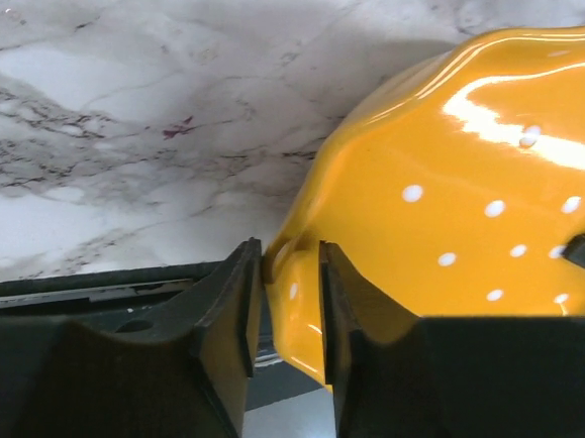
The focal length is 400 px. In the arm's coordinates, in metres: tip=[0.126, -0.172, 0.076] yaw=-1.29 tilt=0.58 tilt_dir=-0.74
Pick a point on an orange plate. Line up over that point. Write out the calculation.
Orange plate: at (455, 183)
Spot straight below the gripper: (291, 250)
Error right in the image: about 0.062 m
Error up in the image: about 0.020 m
Image right, in the arm's axes = (cos(yaw), sin(yaw)) = (cos(-1.29), sin(-1.29)) = (0.277, -0.961)
Image up, in the arm's axes = (-sin(yaw), cos(yaw)) = (0.961, 0.277)
Move = error right * image right + error up * image up = 0.062 * (0.277, -0.961) + 0.020 * (0.961, 0.277) = (0.036, -0.054) m
Goal = tip + move = (0.126, -0.172) + (0.036, -0.054) = (0.162, -0.226) m
Length of the move = sqrt(0.036^2 + (-0.054)^2) = 0.065 m
Lined up to begin with (within 0.02 m)? 0.065 >= 0.02, so no
